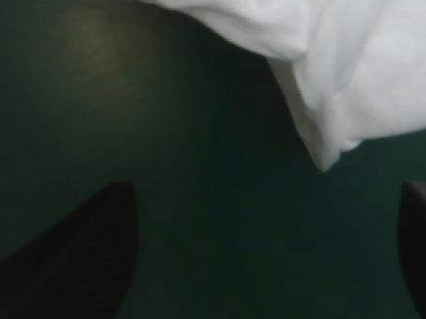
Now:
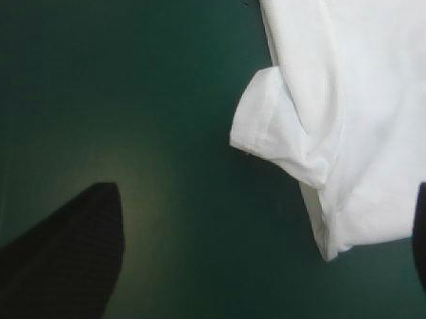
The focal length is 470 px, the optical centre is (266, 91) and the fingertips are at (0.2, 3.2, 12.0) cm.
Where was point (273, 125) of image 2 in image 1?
out of view
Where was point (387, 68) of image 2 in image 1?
out of view
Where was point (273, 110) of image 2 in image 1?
out of view
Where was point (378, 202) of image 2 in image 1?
[413, 60]
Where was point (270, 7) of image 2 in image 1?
out of view
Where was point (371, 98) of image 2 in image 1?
out of view
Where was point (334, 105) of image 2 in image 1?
out of view
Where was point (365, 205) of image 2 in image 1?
[388, 69]
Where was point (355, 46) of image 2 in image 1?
out of view
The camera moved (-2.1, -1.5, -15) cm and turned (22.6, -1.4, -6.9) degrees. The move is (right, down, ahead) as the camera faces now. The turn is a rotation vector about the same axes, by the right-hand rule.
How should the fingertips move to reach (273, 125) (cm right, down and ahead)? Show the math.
In image 1: out of view, so can't triangulate
Depth ≈ 26.5 cm
Right of the camera = (x − centre x) × depth ÷ focal length = (273 − 266) × 26.5 ÷ 470 = 0.4 cm
Down from the camera = (y − centre y) × depth ÷ focal length = (125 − 91) × 26.5 ÷ 470 = 1.9 cm
From the fingertips = (right, down, depth) − fingertips = (0.4, 1.9, 26.5) − (0.2, 3.2, 12.0) = (0.2, -1.3, 14.5) cm
Is that point where the fingertips would close? no
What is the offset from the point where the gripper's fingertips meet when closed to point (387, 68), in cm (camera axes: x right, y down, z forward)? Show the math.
In image 1: out of view, so can't triangulate
Depth ≈ 29.8 cm
Right of the camera = (x − centre x) × depth ÷ focal length = (387 − 266) × 29.8 ÷ 470 = 7.7 cm
Down from the camera = (y − centre y) × depth ÷ focal length = (68 − 91) × 29.8 ÷ 470 = -1.5 cm
From the fingertips = (right, down, depth) − fingertips = (7.7, -1.5, 29.8) − (0.2, 3.2, 12.0) = (7.5, -4.7, 17.8) cm
Is that point where the fingertips would close? no
